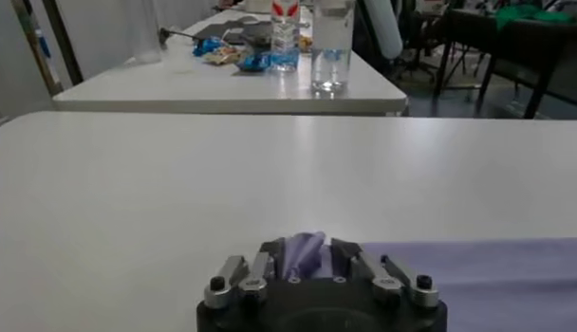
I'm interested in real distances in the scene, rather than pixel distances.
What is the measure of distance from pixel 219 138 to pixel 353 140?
0.534 feet

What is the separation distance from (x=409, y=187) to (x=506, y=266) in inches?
4.08

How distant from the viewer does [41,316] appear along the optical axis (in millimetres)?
180

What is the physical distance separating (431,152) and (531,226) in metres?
0.13

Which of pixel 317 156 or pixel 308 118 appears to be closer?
pixel 317 156

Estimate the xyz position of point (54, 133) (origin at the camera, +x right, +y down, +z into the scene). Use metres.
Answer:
(-0.291, -0.041, 0.390)

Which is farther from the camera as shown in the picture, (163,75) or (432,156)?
(163,75)

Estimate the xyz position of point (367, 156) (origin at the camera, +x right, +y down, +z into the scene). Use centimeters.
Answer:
(8.8, -1.1, 34.5)

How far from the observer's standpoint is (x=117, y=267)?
0.690 ft

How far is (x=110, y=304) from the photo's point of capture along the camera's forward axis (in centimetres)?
18.7

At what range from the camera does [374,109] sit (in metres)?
0.51

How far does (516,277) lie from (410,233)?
0.237 ft

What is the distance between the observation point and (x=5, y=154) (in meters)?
0.34

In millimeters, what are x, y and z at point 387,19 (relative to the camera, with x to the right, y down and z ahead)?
(600, -884, 1876)

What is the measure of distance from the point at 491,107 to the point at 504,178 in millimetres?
2959

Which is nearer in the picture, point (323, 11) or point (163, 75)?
point (323, 11)

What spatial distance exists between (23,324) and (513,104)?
349.2cm

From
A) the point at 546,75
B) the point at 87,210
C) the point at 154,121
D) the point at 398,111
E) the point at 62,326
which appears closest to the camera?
the point at 62,326

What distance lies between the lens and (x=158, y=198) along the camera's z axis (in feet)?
0.91

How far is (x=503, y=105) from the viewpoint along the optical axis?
2.78 m

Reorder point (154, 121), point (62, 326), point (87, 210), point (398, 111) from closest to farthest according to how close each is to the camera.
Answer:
point (62, 326) < point (87, 210) < point (154, 121) < point (398, 111)

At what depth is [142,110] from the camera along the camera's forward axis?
508mm

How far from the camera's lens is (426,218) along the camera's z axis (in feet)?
0.84
